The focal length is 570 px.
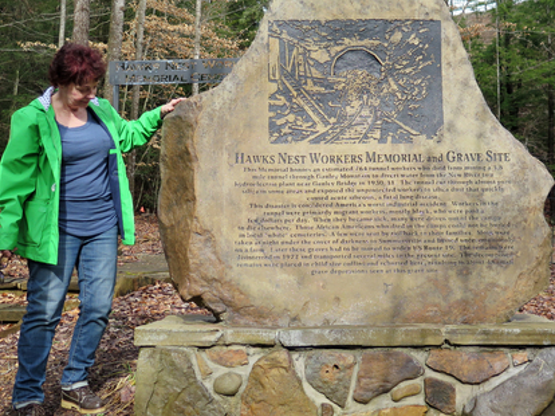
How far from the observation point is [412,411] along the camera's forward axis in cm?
316

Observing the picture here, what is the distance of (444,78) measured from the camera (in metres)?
3.38

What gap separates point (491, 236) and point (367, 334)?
3.04 feet

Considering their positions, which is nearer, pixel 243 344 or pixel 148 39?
pixel 243 344

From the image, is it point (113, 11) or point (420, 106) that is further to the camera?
point (113, 11)

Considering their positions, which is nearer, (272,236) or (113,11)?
(272,236)

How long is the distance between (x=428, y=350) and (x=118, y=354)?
2394 mm

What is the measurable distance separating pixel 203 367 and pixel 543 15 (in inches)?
570

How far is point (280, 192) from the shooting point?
3344mm

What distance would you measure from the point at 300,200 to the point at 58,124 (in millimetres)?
1403

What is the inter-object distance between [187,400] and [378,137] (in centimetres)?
183

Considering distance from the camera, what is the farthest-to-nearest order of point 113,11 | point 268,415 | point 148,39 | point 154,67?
1. point 148,39
2. point 113,11
3. point 154,67
4. point 268,415

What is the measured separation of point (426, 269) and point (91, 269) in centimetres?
188

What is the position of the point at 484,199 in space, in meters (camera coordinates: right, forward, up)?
(1.21, 3.32, 0.05)

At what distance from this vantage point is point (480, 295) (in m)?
3.31

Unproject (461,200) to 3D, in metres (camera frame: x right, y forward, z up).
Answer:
(1.08, 3.32, 0.04)

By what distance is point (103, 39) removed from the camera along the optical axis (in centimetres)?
1571

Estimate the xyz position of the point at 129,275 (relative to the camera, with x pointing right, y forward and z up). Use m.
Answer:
(-1.69, 6.70, -0.77)

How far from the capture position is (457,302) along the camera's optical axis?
331 centimetres

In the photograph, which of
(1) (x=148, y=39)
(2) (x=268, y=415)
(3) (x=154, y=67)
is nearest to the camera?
(2) (x=268, y=415)

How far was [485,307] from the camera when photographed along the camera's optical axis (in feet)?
10.8

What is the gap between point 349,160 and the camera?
3.35 meters

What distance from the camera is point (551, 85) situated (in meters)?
15.6
